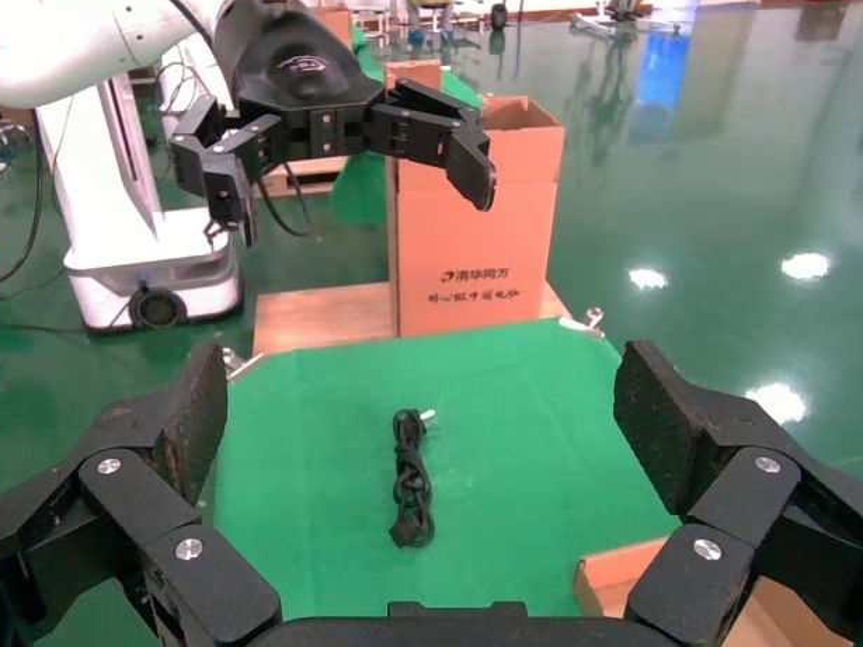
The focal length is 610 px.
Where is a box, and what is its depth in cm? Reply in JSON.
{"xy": [466, 253], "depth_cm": 158.3}
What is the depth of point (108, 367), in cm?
211.6
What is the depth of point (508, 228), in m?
1.568
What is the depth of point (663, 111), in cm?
392.4
